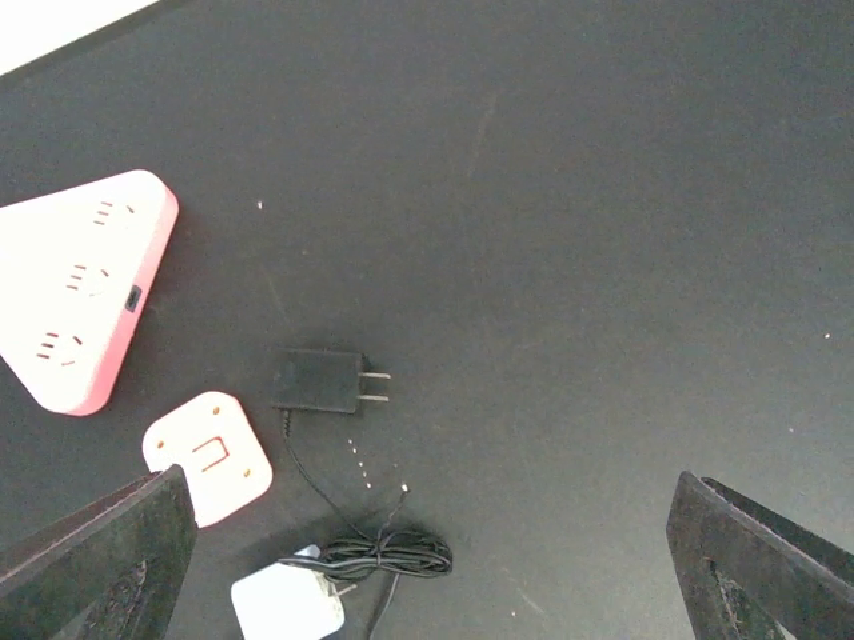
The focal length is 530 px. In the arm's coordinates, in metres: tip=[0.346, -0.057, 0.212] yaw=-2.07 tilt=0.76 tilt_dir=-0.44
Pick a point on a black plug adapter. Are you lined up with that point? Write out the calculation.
Black plug adapter: pixel (315, 380)
Spot straight below the gripper: (453, 495)
Error right in the image ~ -0.075 m
Error up in the image ~ 0.060 m
Image right, in the arm's axes = (cos(yaw), sin(yaw)) = (cos(-2.07), sin(-2.07)) = (-0.479, -0.878)
Image up, in the arm's axes = (-sin(yaw), cos(yaw)) = (0.878, -0.479)
Move = error right * image right + error up * image up = -0.075 * (-0.479, -0.878) + 0.060 * (0.878, -0.479) = (0.089, 0.037) m
Goal = tip + move = (0.346, -0.057) + (0.089, 0.037) = (0.435, -0.020) m
Distance to move = sqrt(0.089**2 + 0.037**2) = 0.096 m
Lined up (within 0.02 m)? 0.096 >= 0.02, so no
